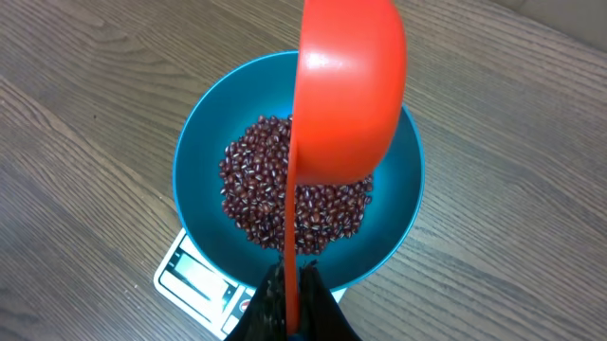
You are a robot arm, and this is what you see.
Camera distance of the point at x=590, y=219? Around 275mm.
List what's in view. Blue bowl, dark beans, white scale, orange-red tool, dark gripper parts, wood-grain surface.
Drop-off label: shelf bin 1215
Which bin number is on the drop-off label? The drop-off label gives bin 1215.
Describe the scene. A blue bowl holding small dark reddish-brown beans sits on a white device that looks like a kitchen scale, on a wood-grain surface. A bright orange-red tool reaches over the bowl from the top of the view. Dark gripper parts are visible at the bottom edge.
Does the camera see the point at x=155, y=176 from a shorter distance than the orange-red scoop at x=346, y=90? Nope
